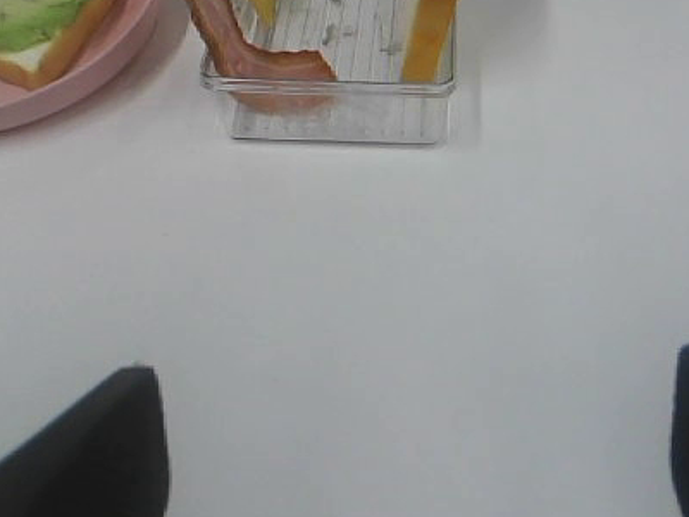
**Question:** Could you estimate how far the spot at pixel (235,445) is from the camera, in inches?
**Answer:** 14.6 inches

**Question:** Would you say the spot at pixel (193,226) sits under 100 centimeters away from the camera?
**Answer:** Yes

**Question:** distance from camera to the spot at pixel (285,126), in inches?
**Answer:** 18.3 inches

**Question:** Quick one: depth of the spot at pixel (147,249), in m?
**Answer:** 0.436 meters

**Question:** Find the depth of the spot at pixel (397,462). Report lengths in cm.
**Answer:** 36.1 centimeters

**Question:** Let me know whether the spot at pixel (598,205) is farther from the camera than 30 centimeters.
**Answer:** Yes

